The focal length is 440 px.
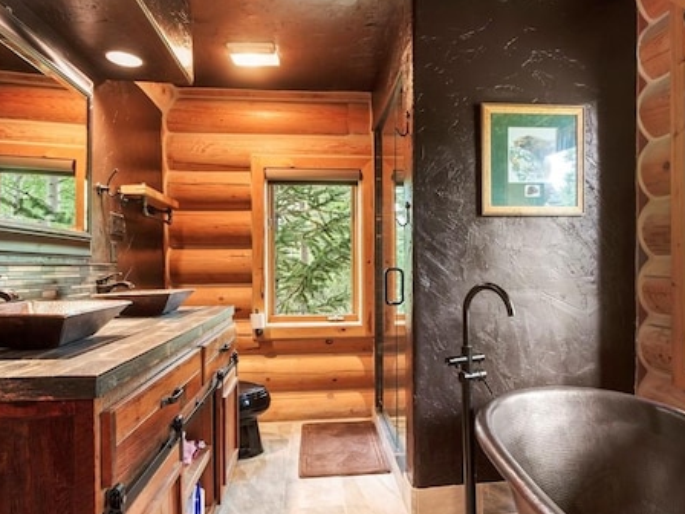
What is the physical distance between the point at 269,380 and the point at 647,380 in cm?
235

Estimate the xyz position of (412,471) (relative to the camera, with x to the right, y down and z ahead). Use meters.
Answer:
(0.33, 1.00, 1.99)

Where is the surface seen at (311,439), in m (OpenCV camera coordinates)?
(-0.20, 1.22, 2.90)

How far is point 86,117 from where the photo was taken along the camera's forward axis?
2.15 m

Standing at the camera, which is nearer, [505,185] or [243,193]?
[505,185]

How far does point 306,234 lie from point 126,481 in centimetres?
243

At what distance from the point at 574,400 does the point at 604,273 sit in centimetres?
69

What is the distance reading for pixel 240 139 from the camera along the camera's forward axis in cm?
325

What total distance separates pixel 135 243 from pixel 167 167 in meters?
0.76

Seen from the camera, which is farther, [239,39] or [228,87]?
[228,87]

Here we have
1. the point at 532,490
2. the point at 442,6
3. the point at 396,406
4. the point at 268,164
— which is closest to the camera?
the point at 532,490

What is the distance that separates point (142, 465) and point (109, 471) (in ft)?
0.67

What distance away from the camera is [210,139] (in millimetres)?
3246

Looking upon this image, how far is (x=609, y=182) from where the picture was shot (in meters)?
2.03

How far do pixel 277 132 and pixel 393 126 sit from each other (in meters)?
1.07

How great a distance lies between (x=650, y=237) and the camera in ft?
6.38

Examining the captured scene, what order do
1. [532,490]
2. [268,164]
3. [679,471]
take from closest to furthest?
[532,490], [679,471], [268,164]

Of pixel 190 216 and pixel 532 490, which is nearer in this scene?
pixel 532 490

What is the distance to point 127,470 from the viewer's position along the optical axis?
40.8 inches

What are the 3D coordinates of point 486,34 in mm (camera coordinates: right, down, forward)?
(663, -1016, 1982)

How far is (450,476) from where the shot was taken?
6.45 feet

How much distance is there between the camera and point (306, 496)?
7.30 feet

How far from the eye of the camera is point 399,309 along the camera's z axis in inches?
93.5
